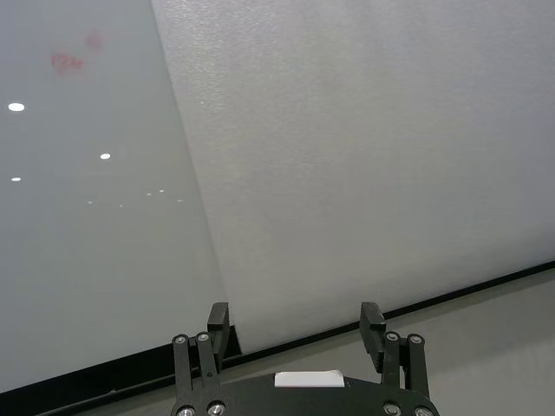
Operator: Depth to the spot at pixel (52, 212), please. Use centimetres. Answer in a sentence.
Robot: That's 48 cm.
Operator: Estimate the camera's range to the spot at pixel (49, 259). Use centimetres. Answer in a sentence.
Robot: I'd say 47 cm.
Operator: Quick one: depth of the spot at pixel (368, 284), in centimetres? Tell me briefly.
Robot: Estimated at 55 cm.
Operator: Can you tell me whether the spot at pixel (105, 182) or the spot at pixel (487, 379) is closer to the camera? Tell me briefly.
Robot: The spot at pixel (105, 182), by the look of it.
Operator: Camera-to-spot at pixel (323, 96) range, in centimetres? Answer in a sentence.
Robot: I'd estimate 56 cm.
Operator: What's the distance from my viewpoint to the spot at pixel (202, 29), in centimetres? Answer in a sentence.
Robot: The depth is 53 cm.
